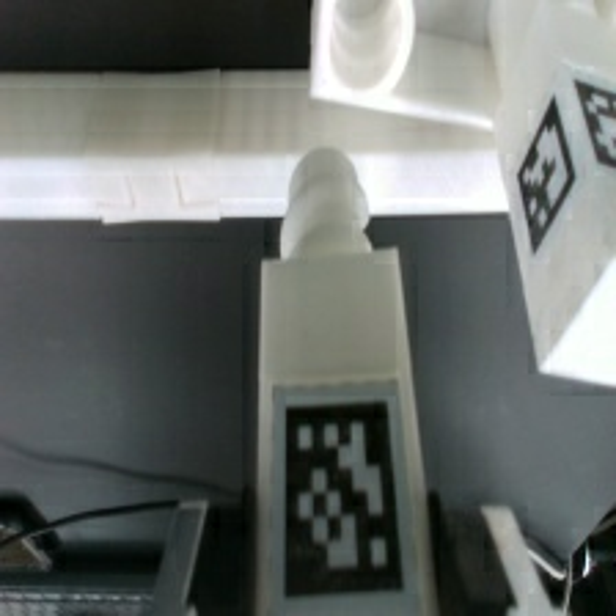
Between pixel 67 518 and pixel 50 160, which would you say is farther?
pixel 67 518

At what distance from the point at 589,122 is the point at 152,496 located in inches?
14.76

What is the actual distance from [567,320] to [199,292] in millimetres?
199

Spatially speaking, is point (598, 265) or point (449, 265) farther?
point (449, 265)

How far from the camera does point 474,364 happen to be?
29.9 cm

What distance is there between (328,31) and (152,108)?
8.0 centimetres

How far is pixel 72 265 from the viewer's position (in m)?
0.252

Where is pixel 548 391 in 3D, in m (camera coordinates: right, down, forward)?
(0.170, 0.036, 0.315)

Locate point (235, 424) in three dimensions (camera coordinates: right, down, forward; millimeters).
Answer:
(-60, 53, 337)

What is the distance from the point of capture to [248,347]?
28.9cm

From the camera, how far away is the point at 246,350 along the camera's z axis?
29.1 cm

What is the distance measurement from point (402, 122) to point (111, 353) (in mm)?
216

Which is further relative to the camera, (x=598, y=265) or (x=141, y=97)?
(x=141, y=97)

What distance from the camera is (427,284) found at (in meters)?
0.258

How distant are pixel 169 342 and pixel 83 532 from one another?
226 mm

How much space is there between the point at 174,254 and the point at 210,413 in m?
0.104

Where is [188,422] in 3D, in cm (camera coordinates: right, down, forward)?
(-9.6, 5.2, 33.6)

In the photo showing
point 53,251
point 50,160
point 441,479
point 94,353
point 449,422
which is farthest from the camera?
point 441,479

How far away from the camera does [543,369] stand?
129 millimetres

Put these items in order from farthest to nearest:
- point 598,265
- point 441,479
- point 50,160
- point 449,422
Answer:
point 441,479
point 449,422
point 50,160
point 598,265

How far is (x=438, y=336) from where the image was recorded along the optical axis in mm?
284

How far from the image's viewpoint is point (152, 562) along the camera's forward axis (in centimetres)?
46.1

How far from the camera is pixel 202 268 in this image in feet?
0.828
